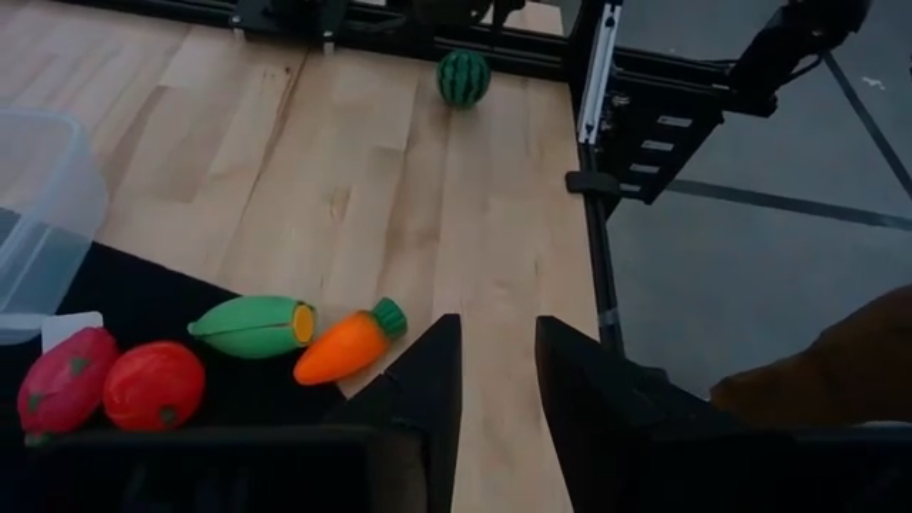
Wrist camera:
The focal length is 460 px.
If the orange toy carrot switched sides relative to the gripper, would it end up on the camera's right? yes
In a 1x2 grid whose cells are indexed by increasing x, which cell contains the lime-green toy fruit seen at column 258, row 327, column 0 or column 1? column 0
